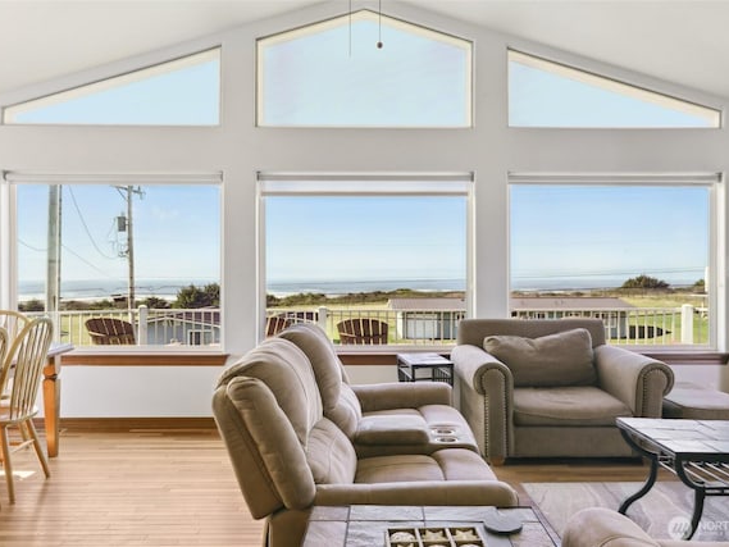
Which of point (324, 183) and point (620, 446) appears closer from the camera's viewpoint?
point (620, 446)

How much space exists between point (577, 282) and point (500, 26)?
84.7 inches

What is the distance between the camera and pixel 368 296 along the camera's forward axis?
197 inches

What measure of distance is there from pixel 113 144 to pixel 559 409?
3858 millimetres

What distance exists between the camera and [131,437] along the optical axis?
451 centimetres

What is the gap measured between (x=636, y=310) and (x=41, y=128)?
198 inches

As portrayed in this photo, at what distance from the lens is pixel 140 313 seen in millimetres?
4945

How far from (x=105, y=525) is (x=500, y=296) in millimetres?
3206

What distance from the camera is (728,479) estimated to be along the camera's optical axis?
3.21 metres

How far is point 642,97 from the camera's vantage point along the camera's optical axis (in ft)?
15.9

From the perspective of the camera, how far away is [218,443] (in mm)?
4364

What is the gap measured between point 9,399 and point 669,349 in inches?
190

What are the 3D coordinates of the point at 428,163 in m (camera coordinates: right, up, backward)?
(0.51, 0.88, -4.80)

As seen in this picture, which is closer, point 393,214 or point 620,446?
point 620,446

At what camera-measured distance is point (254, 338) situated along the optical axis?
4.85m

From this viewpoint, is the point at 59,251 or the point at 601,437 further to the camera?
the point at 59,251

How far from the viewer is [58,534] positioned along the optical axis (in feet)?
9.29

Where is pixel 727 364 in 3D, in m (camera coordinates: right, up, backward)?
(2.91, -0.73, -4.76)

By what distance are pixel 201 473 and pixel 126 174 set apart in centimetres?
249

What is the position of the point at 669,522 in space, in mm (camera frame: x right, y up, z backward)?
(1509, -1230, -2942)

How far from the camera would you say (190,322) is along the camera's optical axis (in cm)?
496
